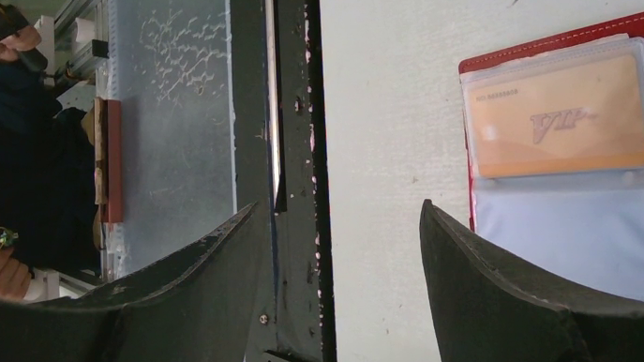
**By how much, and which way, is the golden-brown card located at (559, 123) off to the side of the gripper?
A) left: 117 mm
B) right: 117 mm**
B

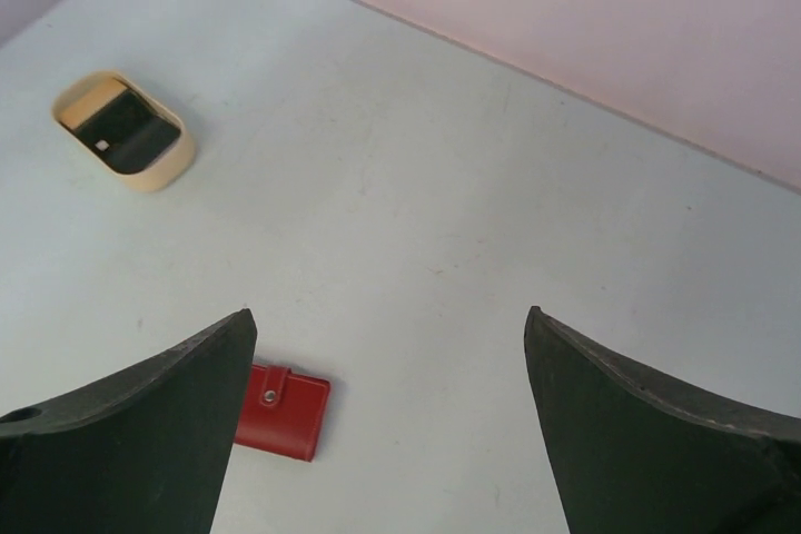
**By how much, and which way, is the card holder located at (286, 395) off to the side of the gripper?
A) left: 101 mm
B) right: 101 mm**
A

